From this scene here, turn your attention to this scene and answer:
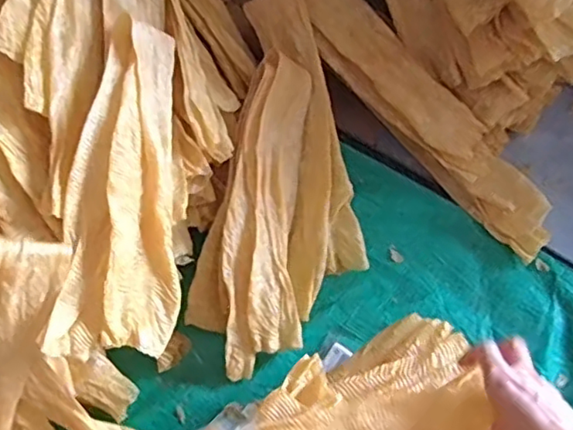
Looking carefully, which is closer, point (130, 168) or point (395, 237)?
point (130, 168)

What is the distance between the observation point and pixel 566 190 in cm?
76.0

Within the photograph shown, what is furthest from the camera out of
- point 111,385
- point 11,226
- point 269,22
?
point 269,22

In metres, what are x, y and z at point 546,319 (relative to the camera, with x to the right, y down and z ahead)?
(0.303, 0.121, 0.698)

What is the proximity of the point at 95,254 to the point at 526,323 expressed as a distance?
48.5 centimetres

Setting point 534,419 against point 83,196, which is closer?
point 534,419

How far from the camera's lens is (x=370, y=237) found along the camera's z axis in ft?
2.392

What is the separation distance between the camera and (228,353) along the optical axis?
0.664 m

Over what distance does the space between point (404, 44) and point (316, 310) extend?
339 mm

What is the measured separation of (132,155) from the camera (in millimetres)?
559

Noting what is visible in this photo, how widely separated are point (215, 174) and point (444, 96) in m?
0.286

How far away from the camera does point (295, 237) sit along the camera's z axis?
0.687 metres

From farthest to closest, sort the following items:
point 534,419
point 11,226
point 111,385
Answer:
point 111,385 > point 11,226 > point 534,419

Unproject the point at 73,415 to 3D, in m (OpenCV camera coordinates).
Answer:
(-0.199, 0.187, 0.568)

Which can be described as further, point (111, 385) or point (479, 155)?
point (479, 155)

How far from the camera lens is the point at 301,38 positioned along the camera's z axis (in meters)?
0.716

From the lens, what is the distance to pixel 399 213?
73.5cm

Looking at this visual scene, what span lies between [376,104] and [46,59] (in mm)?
372

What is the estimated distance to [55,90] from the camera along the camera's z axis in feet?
1.843

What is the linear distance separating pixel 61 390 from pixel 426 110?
49.2 cm

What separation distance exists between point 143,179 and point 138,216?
35 millimetres

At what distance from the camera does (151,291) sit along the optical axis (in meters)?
0.558

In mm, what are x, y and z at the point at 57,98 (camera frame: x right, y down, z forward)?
(-210, -107, 561)
